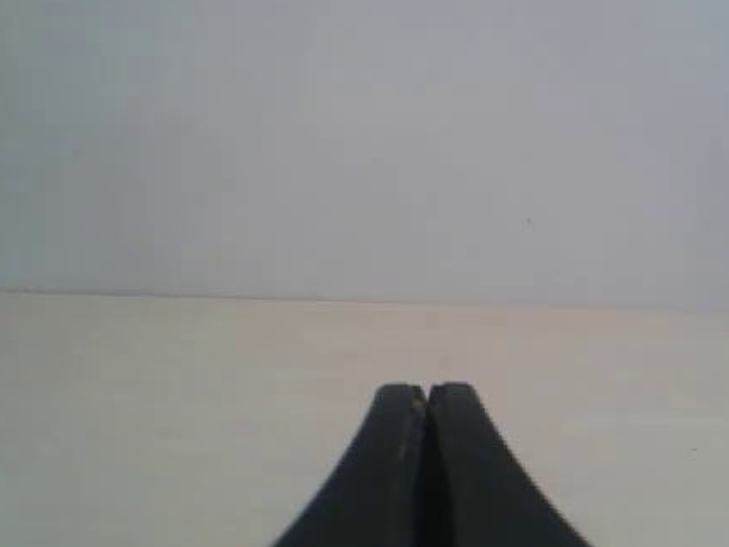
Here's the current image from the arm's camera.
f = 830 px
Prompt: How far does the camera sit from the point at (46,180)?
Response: approximately 67.3 cm

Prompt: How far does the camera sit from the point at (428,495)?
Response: approximately 9.7 cm

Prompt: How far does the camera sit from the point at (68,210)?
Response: approximately 68.3 cm

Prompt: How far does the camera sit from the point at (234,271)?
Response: approximately 69.5 cm

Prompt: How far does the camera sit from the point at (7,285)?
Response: approximately 71.6 cm

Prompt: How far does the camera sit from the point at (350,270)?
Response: approximately 68.6 cm

